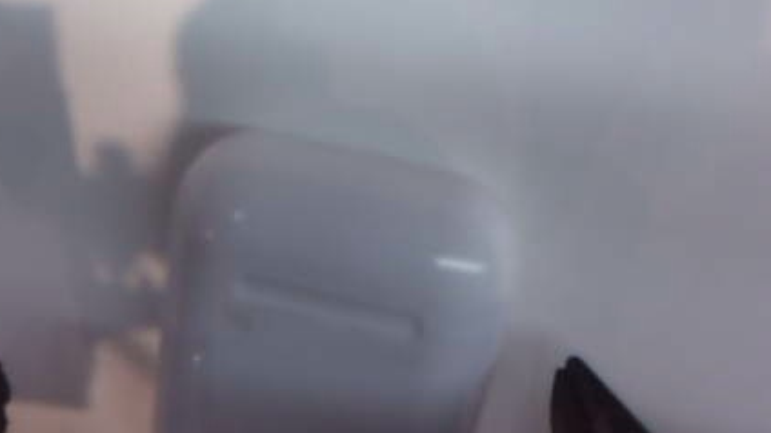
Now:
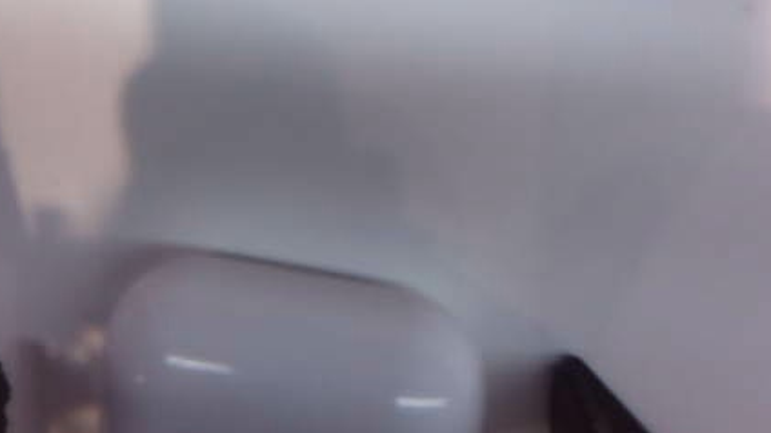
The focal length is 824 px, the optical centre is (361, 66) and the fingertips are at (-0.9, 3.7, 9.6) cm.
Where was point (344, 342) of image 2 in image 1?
[393, 209]
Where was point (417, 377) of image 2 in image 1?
[458, 242]
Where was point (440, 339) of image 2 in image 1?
[478, 215]
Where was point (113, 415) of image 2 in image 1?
[183, 269]
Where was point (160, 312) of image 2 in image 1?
[227, 175]
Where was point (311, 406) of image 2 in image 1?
[364, 258]
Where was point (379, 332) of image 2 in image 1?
[423, 204]
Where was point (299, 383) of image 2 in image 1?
[353, 237]
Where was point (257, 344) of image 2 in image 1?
[316, 202]
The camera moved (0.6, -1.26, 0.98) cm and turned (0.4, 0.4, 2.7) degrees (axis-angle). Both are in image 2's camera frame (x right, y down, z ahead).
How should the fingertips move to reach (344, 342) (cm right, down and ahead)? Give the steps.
Match in image 1: (393, 209)
Lens distortion: small
With the camera's turn undone = (393, 209) rotated by (-0.4, -0.4, -2.7) degrees = (394, 213)
Disparity in y = 213 − 342 = -129 px
Pixels from centre = 213 − 66 = 147 px
Depth = (focal length × move down − pixels from centre × move ahead) ÷ disparity = (824 × (-1.26) − 147 × 0.98) ÷ (-129) = (-1038.24 − 144.06) ÷ (-129) = -1182.3 ÷ (-129) = 9.2 cm
Right of the camera = (x − centre x) × depth ÷ focal length = (344 − 361) × 9.2 ÷ 824 = -0.2 cm
Down from the camera = (y − centre y) × depth ÷ focal length = (342 − 66) × 9.2 ÷ 824 = 3.1 cm
Offset = (right, down, depth) − fingertips = (-0.2, 3.1, 9.2) − (-0.9, 3.7, 9.6) = (0.7, -0.6, -0.4) cm
Would closing now pinch that exact spot? yes
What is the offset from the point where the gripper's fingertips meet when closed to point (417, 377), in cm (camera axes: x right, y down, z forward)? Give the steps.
Match in image 1: (458, 242)
Lens distortion: small
With the camera's turn undone = (458, 242) rotated by (-0.4, -0.4, -2.7) degrees = (461, 243)
Disparity in y = 243 − 377 = -134 px
Pixels from centre = 243 − 66 = 177 px
Depth = (focal length × move down − pixels from centre × move ahead) ÷ disparity = (824 × (-1.26) − 177 × 0.98) ÷ (-134) = (-1038.24 − 173.46) ÷ (-134) = -1211.7 ÷ (-134) = 9.0 cm
Right of the camera = (x − centre x) × depth ÷ focal length = (417 − 361) × 9.0 ÷ 824 = 0.6 cm
Down from the camera = (y − centre y) × depth ÷ focal length = (377 − 66) × 9.0 ÷ 824 = 3.4 cm
Offset = (right, down, depth) − fingertips = (0.6, 3.4, 9.0) − (-0.9, 3.7, 9.6) = (1.5, -0.3, -0.6) cm
Would closing now pinch that exact spot? yes
